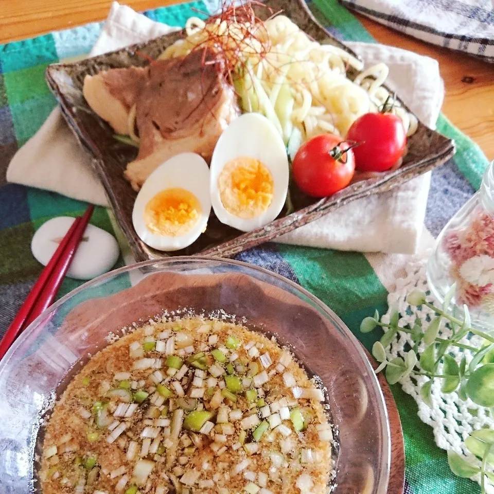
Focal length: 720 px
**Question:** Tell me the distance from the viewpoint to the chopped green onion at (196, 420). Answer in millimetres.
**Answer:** 291 millimetres

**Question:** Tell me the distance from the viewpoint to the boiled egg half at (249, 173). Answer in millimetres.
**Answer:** 347 millimetres

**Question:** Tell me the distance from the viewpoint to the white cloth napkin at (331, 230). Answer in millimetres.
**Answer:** 349 millimetres

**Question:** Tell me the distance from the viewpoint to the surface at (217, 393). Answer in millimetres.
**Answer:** 299 millimetres

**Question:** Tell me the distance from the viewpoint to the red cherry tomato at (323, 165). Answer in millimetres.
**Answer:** 338 millimetres

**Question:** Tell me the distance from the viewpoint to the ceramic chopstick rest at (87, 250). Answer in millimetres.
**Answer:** 336 millimetres

